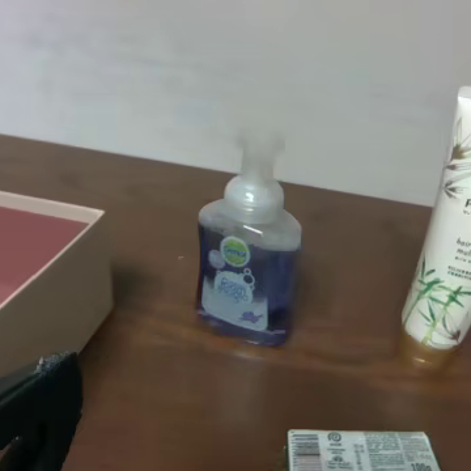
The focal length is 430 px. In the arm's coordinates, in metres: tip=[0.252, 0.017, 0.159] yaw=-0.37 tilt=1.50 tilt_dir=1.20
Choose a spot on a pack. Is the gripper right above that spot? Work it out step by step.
Pack: pixel (361, 450)
Spot straight below the gripper: below the picture
Error right in the picture ≈ 0.057 m
Error up in the picture ≈ 0.088 m
Picture right, in the arm's axes = (cos(yaw), sin(yaw)) = (cos(-0.37), sin(-0.37)) = (0.932, -0.362)
Picture up, in the arm's axes = (-sin(yaw), cos(yaw)) = (0.362, 0.932)
Move = error right × picture right + error up × picture up = 0.057 × (0.932, -0.362) + 0.088 × (0.362, 0.932) = (0.085, 0.061) m
Target = tip + move = (0.252, 0.017) + (0.085, 0.061) = (0.337, 0.078) m
Distance to move = √(0.085² + 0.061²) = 0.105 m
Lined up (within 0.02 m)? 0.105 ≥ 0.02, so no
